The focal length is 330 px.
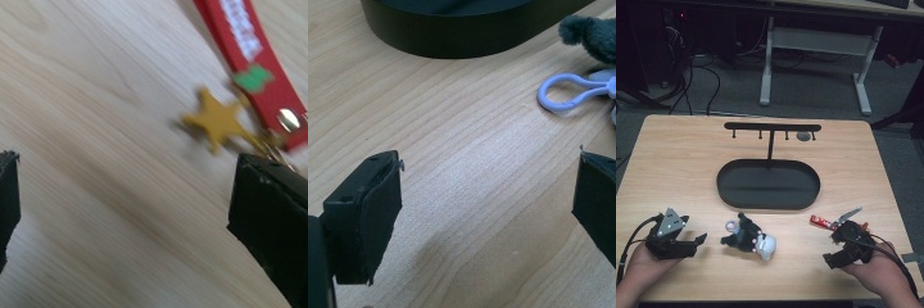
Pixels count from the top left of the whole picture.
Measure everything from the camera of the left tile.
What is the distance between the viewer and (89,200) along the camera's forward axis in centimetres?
13.3

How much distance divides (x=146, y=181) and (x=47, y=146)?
0.143 ft

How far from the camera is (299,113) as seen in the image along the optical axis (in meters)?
0.144

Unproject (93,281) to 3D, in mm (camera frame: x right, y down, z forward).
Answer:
(-25, 53, 133)

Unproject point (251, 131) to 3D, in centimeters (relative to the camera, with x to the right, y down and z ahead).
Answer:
(4.0, -0.9, 14.7)

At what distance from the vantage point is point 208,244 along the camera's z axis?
14.3cm

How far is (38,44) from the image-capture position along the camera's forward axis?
0.129 metres

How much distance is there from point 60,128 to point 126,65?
0.124ft

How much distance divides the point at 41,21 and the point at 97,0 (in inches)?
0.97

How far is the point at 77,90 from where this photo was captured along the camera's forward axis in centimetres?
13.2

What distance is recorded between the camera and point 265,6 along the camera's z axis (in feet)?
0.489

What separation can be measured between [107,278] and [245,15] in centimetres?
12.0

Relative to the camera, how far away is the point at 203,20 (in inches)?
5.64

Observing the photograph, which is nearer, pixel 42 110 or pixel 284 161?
pixel 42 110

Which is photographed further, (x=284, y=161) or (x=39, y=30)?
(x=284, y=161)

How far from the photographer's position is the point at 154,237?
0.453 feet
